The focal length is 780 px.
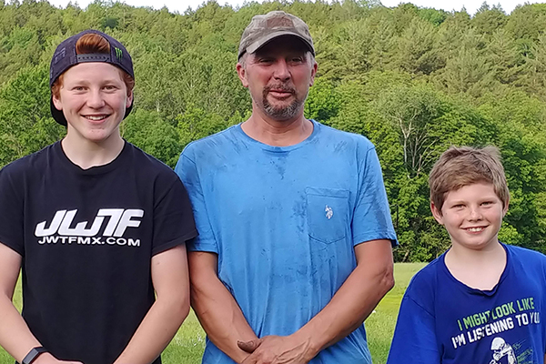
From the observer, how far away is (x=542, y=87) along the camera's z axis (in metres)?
78.4

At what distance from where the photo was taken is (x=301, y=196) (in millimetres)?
3588

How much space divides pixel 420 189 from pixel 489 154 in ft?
182

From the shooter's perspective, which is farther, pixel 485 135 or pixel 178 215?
pixel 485 135

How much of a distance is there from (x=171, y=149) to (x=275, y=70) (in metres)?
63.1

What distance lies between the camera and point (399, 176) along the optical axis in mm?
58719

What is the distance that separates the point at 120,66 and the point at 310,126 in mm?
987

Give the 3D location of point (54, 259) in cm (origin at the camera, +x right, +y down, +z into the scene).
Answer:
(-94, 33, 332)

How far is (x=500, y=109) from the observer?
67.5 meters

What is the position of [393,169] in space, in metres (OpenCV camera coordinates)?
(9.13, -0.93, 58.75)

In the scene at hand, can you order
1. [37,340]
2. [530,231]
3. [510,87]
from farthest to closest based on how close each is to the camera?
1. [510,87]
2. [530,231]
3. [37,340]

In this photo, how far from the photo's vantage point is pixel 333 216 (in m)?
3.59

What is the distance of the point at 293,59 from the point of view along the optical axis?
12.2ft

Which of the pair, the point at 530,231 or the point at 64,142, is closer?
the point at 64,142

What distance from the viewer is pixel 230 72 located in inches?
3059

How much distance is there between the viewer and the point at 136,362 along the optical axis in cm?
324

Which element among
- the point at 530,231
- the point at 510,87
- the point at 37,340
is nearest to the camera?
the point at 37,340

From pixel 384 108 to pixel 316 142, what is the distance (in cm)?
6063

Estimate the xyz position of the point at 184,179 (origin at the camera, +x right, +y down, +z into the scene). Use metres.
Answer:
(-0.42, -0.01, 3.70)

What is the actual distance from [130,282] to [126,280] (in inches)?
0.7

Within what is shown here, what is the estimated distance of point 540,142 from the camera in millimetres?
63344

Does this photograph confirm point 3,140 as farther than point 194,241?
Yes

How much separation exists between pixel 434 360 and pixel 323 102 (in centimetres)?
6618
